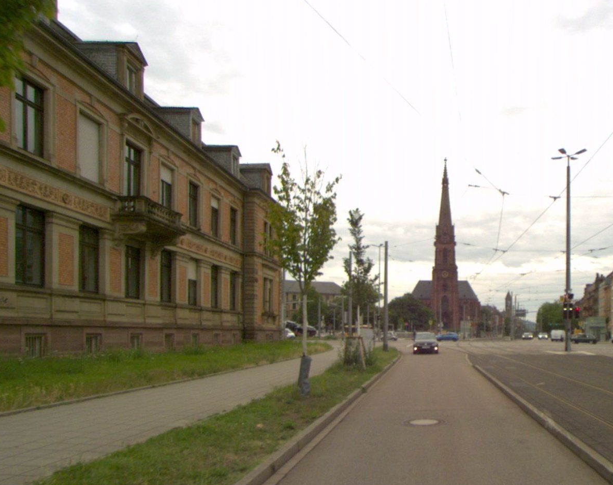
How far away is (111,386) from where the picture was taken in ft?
36.7

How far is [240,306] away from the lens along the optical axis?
110 ft

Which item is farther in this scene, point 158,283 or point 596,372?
point 158,283

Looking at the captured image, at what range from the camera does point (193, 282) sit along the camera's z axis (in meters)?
28.7

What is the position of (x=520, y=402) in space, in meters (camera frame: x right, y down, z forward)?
(4.34, 3.20, 8.62)

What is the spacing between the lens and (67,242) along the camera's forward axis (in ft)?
64.2

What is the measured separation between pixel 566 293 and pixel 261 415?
27.9m

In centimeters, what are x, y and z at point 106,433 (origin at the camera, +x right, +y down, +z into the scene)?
(-288, 286, 753)

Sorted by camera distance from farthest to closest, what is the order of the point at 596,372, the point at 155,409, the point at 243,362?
the point at 243,362, the point at 596,372, the point at 155,409

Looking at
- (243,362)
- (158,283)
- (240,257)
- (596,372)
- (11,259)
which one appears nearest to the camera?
(596,372)

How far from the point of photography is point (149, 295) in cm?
2387

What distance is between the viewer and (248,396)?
1132 centimetres

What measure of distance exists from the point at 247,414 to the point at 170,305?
56.7 ft

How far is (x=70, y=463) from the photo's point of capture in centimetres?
603

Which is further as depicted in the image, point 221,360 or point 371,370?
point 221,360

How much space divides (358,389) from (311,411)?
10.8ft

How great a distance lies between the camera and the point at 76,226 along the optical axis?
65.6 ft

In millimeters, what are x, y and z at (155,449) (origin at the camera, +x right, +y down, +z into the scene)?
(-1923, 2699, 6430)

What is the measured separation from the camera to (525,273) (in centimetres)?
3094

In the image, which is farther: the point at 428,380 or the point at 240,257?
the point at 240,257

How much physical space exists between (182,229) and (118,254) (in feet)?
16.9

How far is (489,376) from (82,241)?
52.2 ft

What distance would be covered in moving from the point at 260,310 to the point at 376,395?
23.4 m
